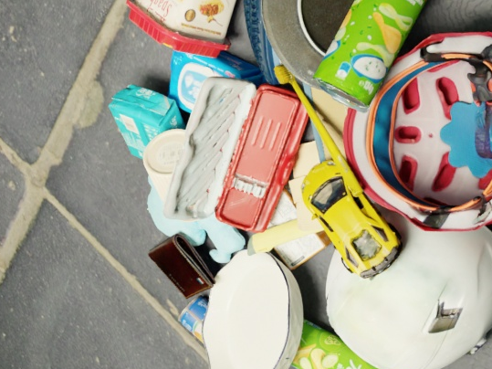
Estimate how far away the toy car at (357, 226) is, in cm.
96.1
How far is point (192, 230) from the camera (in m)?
1.20
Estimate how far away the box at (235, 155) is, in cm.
107.1
